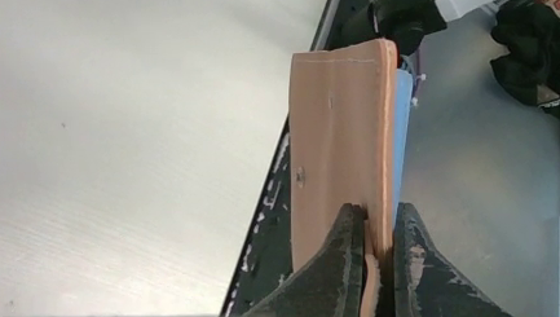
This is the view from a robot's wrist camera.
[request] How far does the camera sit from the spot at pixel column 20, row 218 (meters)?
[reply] Depth: 0.433 meters.
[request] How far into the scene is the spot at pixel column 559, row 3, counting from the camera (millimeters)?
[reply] That's 859 millimeters.
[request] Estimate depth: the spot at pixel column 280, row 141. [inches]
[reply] Roughly 22.5 inches.
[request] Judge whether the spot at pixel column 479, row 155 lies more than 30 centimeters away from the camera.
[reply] Yes
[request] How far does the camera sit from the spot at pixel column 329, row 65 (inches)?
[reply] About 6.6 inches.
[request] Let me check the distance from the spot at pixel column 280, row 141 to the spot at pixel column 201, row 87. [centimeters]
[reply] That's roughly 9.3 centimeters.
